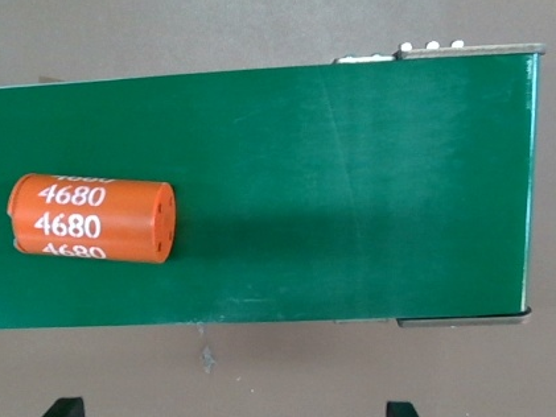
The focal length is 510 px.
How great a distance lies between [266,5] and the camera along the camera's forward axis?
1.137 feet

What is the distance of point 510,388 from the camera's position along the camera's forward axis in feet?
1.266

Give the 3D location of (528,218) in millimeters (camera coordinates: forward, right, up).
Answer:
(296, 145, -6)

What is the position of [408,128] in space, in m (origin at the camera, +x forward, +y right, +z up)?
(0.287, 0.073, 0.044)

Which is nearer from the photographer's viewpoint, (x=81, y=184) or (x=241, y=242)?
(x=81, y=184)

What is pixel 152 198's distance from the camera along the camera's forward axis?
26.3cm

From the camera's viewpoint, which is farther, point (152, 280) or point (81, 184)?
point (152, 280)

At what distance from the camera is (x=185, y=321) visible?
311 mm

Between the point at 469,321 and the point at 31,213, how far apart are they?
0.836 feet

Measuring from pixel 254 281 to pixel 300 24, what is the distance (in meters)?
0.175

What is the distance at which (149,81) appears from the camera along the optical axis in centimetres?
28.9

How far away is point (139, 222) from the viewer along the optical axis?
26.0cm

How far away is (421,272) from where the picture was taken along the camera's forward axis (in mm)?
301

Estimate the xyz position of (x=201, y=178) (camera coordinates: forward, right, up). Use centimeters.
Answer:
(29.7, -4.4, 1.7)

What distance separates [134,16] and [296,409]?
31.5cm

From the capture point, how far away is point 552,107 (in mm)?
348

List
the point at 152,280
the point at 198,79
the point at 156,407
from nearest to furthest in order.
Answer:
1. the point at 198,79
2. the point at 152,280
3. the point at 156,407

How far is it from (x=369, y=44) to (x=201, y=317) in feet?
0.691

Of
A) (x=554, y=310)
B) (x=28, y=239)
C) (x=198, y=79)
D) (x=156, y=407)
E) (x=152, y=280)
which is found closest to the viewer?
(x=28, y=239)

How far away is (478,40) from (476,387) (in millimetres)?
254

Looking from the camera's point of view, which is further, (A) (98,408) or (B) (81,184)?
(A) (98,408)

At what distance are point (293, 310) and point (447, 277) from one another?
0.093 m

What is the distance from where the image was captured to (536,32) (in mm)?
340
